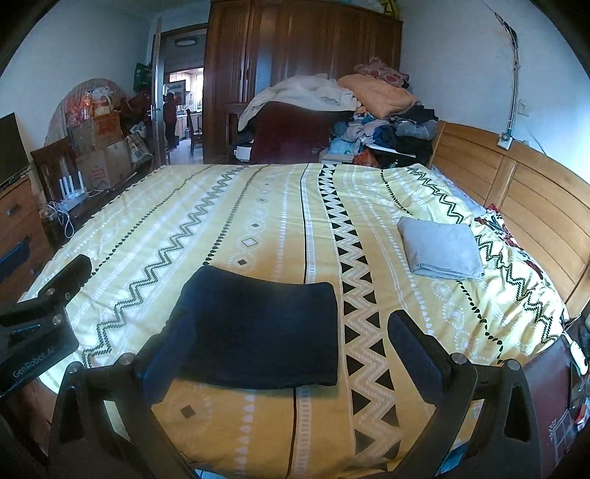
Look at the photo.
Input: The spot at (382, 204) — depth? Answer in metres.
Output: ~1.009 m
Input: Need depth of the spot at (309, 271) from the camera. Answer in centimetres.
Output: ~60.7 cm
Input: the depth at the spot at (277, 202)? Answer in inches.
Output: ~37.0 in
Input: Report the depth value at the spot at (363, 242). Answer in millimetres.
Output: ~744 mm
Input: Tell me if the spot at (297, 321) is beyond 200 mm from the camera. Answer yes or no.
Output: yes
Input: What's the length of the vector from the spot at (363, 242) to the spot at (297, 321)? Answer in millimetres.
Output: ~428 mm
